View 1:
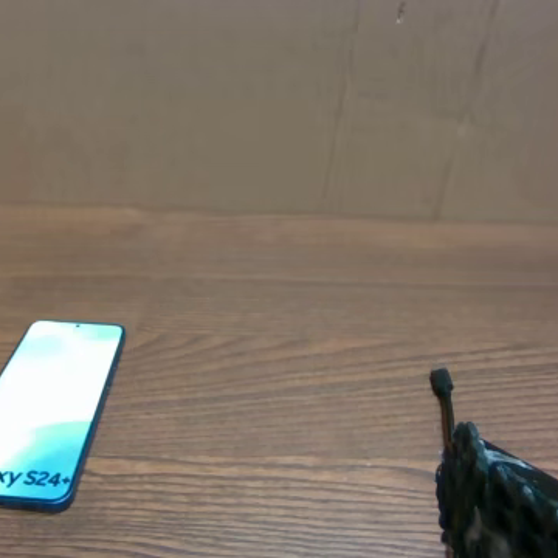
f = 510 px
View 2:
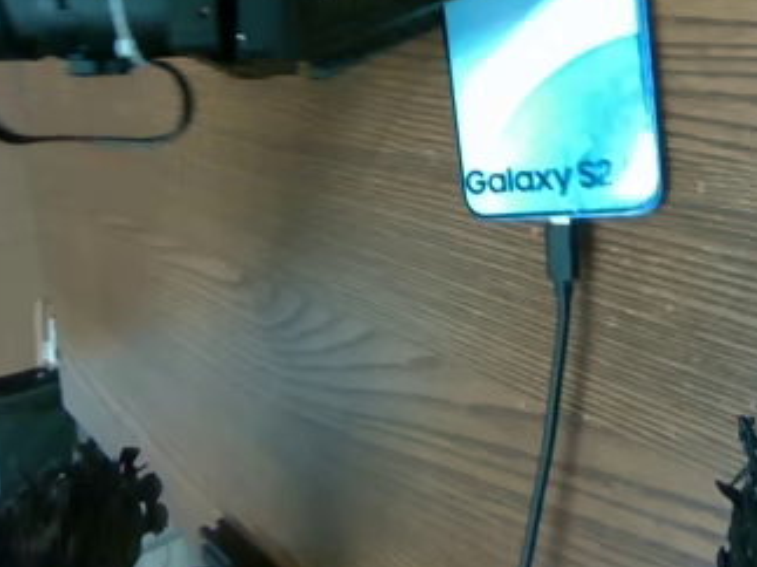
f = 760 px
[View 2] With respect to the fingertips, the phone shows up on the right side of the frame.
